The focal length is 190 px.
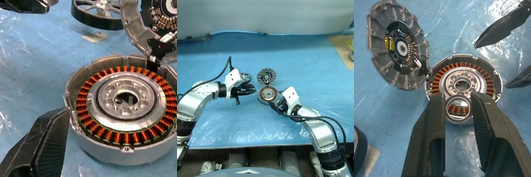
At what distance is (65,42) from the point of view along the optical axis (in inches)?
10.46

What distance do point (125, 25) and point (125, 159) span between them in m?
0.114

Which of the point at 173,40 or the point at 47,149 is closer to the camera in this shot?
the point at 47,149

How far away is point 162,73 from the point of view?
0.161m

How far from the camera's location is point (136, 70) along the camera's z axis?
0.173 m

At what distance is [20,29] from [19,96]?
14.7 centimetres

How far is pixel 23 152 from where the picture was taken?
0.065m

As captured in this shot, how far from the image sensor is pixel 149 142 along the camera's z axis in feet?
0.392

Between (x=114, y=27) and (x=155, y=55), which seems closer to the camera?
(x=155, y=55)

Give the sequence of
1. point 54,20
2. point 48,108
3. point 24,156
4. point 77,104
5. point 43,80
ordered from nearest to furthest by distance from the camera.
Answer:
point 24,156 → point 77,104 → point 48,108 → point 43,80 → point 54,20

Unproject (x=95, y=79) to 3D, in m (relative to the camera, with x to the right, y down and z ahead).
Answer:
(0.006, -0.008, 0.166)

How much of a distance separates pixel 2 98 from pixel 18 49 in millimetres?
90

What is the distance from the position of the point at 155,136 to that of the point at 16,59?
7.76 inches

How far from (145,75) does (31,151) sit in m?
0.120

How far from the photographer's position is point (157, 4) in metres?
0.153

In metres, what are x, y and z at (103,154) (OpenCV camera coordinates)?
(0.010, 0.043, 0.121)

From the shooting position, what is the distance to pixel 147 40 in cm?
16.1

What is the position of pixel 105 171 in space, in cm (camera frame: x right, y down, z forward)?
(1.2, 6.0, 13.6)

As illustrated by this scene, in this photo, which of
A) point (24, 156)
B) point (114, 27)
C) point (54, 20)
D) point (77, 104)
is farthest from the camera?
point (54, 20)

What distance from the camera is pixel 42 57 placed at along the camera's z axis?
0.246 meters

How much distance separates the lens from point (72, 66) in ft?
0.742

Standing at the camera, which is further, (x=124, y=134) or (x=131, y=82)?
(x=131, y=82)
